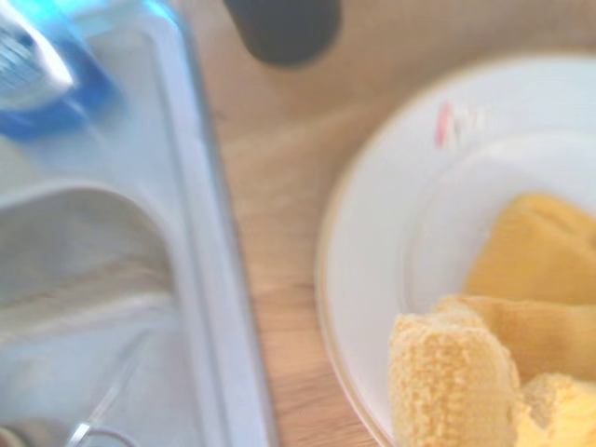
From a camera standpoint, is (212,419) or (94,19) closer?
(212,419)

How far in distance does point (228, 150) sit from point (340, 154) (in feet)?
0.240

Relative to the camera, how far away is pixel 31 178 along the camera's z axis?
0.383m

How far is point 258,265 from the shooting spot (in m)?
0.340

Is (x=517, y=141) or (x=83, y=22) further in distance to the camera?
(x=83, y=22)

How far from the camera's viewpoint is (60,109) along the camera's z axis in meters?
0.371

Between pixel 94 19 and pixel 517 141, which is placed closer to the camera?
pixel 517 141

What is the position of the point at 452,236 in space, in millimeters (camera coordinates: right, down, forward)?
(83, 5, 316)

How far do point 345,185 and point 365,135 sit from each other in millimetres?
42

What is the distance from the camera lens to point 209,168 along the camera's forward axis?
1.179 ft

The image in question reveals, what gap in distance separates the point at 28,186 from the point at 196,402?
0.620 ft

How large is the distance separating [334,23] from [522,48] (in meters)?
0.117

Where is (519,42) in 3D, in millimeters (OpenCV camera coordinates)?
(131, -113, 346)

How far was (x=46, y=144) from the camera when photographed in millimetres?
388

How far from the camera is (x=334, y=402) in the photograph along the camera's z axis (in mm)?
311

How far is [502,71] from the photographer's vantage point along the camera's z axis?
33.4cm

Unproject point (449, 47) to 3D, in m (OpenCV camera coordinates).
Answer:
(0.090, -0.113, 0.354)

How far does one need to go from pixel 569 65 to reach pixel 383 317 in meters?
0.182

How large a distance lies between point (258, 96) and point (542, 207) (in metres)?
0.188

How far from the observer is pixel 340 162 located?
1.139ft

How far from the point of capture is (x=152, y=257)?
35.8 centimetres
